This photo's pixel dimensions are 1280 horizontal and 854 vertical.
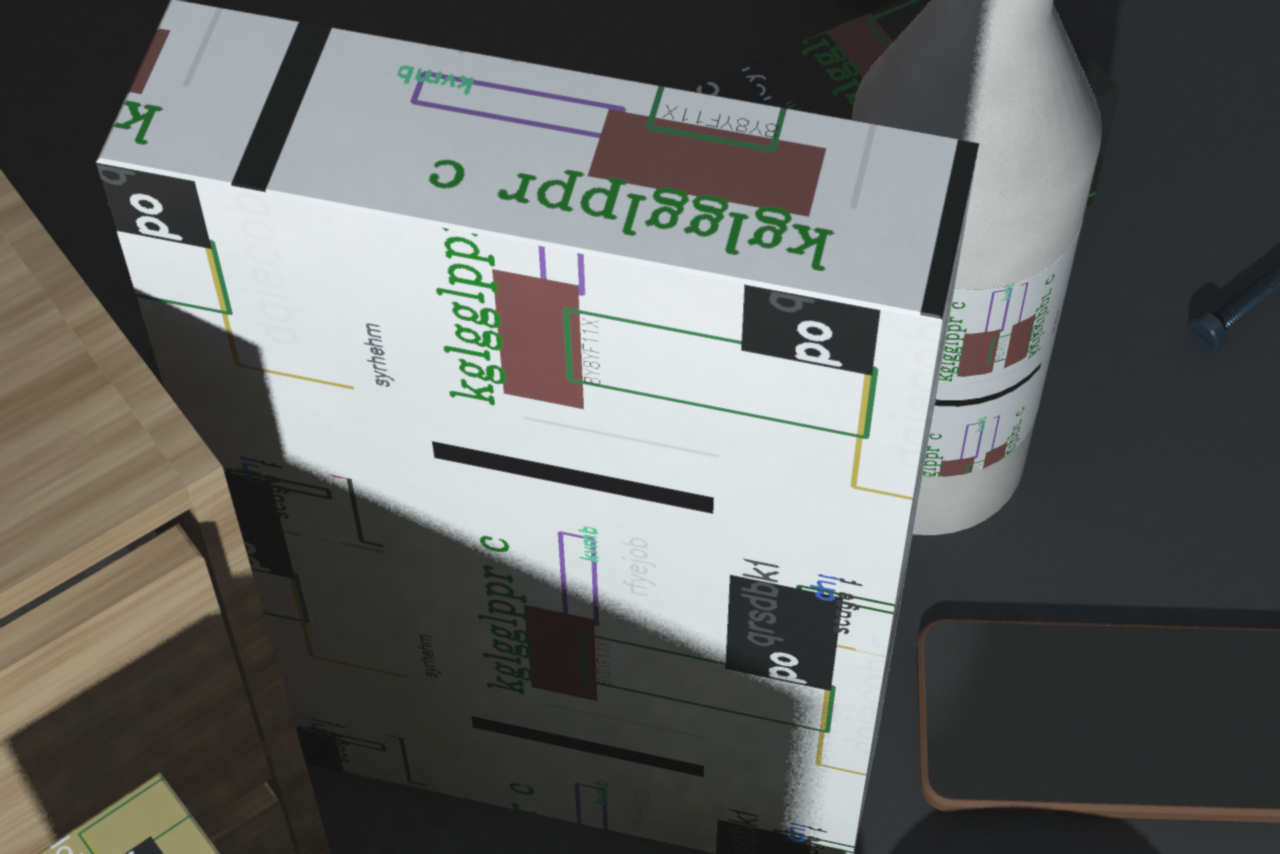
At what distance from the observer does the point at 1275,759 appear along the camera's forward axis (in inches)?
32.57

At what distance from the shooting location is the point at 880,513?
0.616 meters

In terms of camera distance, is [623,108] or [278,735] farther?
[278,735]

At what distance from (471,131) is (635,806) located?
0.990 feet

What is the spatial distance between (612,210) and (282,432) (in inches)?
5.46

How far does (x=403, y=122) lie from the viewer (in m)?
0.574

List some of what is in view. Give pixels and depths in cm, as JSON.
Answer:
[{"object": "box", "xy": [551, 412], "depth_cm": 61.3}]

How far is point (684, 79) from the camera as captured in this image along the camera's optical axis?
1.003m

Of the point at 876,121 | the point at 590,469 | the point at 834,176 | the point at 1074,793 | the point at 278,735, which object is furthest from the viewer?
the point at 1074,793

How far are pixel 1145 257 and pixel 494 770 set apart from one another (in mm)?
337

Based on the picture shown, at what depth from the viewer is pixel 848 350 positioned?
561 mm

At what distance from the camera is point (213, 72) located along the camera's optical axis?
58.3cm

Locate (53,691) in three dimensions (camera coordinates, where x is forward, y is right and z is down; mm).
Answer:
(574, -137, 62)

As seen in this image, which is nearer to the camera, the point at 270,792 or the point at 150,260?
the point at 150,260

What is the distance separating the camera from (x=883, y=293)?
547mm

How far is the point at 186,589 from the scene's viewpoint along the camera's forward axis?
0.578 metres

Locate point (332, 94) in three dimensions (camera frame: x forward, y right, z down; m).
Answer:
(0.579, -0.073, -0.079)

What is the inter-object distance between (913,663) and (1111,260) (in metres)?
0.196
